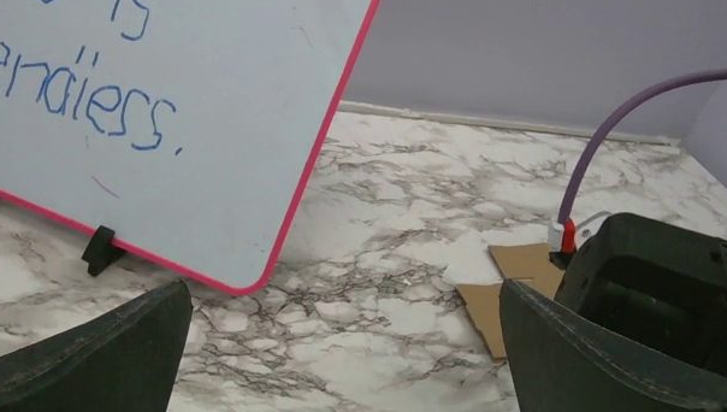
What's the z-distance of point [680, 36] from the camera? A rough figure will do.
81 centimetres
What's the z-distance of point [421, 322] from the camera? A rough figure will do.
48 centimetres
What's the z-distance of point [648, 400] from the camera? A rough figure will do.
7 centimetres
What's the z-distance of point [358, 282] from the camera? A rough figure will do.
49 centimetres
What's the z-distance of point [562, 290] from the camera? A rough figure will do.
28 centimetres
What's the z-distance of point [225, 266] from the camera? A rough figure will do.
41 centimetres
